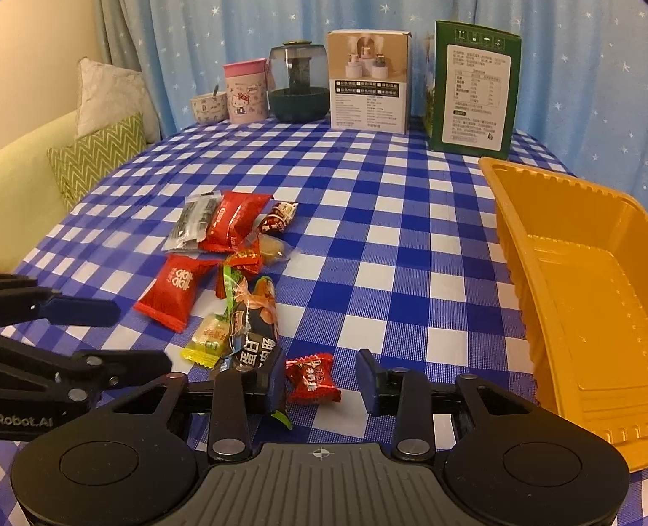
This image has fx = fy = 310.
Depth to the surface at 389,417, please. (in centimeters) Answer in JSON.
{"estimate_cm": 15.4}
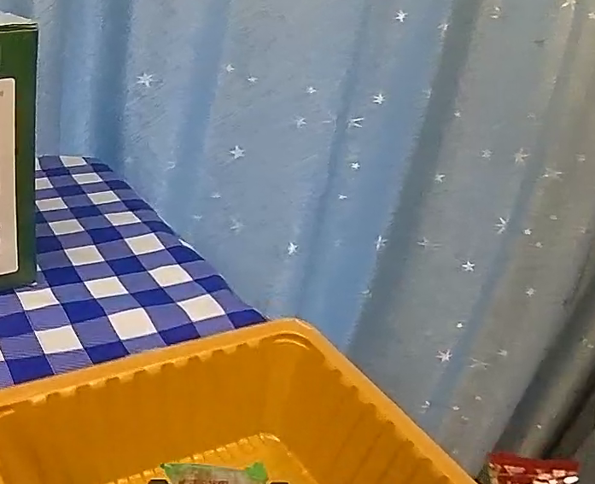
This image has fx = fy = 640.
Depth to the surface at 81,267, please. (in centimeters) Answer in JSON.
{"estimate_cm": 51.1}
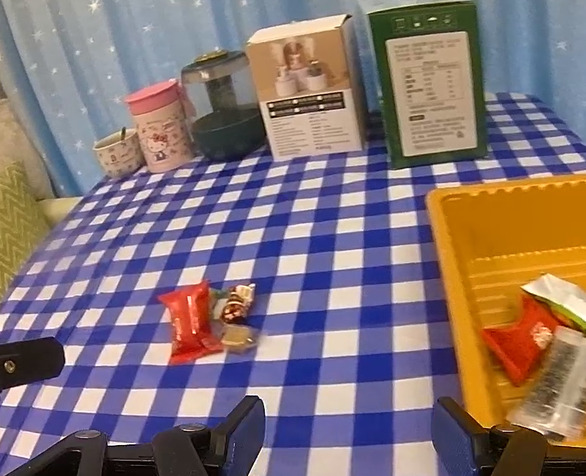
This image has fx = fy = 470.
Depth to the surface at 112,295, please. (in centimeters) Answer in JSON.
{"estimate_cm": 51.6}
